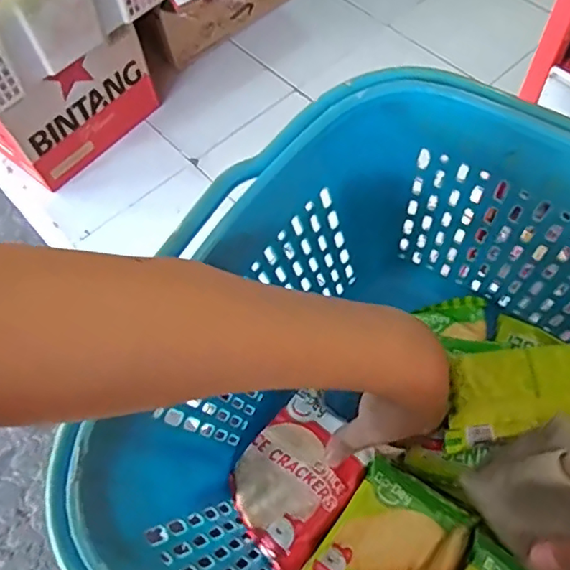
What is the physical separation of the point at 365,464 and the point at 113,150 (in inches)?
43.08

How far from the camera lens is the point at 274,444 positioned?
1.250 feet

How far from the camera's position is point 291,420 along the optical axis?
382 millimetres

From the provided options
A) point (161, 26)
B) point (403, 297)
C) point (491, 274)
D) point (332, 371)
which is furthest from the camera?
point (161, 26)

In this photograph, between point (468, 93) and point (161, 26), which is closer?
point (468, 93)

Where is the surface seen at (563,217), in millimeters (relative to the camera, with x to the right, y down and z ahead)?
(145, -35, 288)

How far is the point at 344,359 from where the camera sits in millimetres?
241

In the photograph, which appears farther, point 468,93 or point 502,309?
point 502,309

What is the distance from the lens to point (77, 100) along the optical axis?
1092 millimetres

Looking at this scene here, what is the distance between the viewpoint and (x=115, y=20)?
955 millimetres

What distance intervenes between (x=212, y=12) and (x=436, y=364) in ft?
4.05

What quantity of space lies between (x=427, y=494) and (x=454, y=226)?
0.17 meters

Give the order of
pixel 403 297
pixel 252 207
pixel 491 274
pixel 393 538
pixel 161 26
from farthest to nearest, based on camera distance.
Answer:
pixel 161 26 → pixel 403 297 → pixel 491 274 → pixel 393 538 → pixel 252 207

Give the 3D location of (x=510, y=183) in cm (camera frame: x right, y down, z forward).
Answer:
(11.9, -5.4, 29.2)

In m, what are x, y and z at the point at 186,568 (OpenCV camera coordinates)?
(-0.047, 0.135, 0.267)

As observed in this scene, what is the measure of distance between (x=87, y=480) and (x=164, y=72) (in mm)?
1200

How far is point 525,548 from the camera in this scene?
11.24 inches

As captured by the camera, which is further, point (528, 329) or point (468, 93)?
point (528, 329)

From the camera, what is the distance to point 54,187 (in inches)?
46.12

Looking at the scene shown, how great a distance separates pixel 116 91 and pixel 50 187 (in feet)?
0.79

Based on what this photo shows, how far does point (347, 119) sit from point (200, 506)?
0.790 ft

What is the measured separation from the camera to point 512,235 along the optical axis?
0.33m

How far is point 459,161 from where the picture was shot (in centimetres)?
30.2
